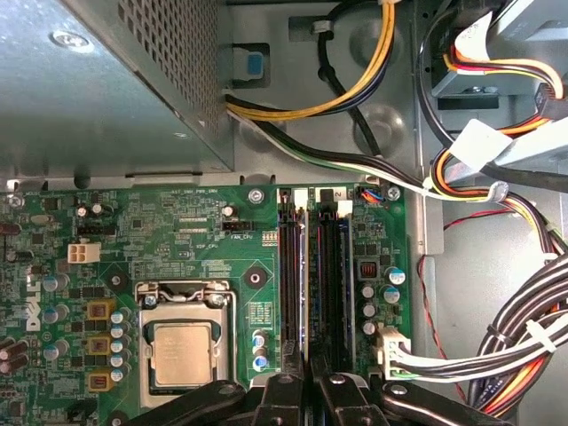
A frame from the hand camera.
(1) I'd like the distance from the camera to the spot at pixel (52, 266).
Solution: The spot at pixel (52, 266) is at a depth of 190 mm.
(2) I wonder if the spot at pixel (448, 188) is further away from the camera than the spot at pixel (90, 182). Yes or no?
Solution: no
(3) The spot at pixel (266, 98) or the spot at pixel (424, 99): which one is nearer the camera?
Solution: Of the spot at pixel (266, 98) and the spot at pixel (424, 99), the camera is closer to the spot at pixel (424, 99).
(4) Camera distance of the spot at pixel (521, 279)?
Solution: The distance from the camera to the spot at pixel (521, 279) is 197 mm.
(5) If I'm looking through this camera, how far away is the spot at pixel (250, 261)?
Solution: The camera depth at the spot at pixel (250, 261) is 188 mm.
